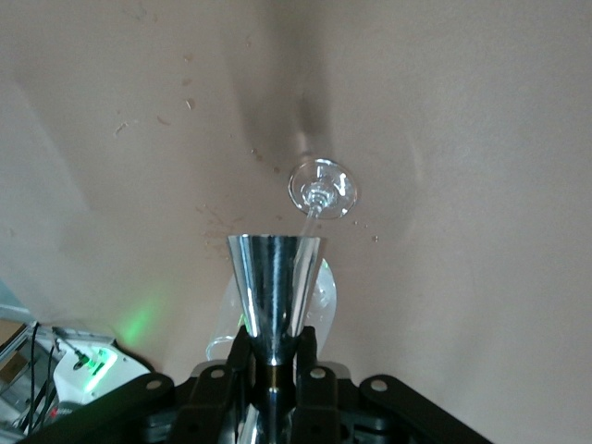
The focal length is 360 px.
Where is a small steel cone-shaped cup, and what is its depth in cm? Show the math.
Position in the image: (276, 267)
Edge pixels: (270, 364), (274, 236)
Size in pixels = sqrt((274 - 270)**2 + (364 - 236)**2) = 128 px
Physical size ~ 4.8 cm
Depth = focal length * physical size / size in pixels = 360 * 4.8 / 128 = 13.5 cm
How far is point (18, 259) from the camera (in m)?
0.597
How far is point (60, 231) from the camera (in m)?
0.515
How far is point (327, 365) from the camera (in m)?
0.129
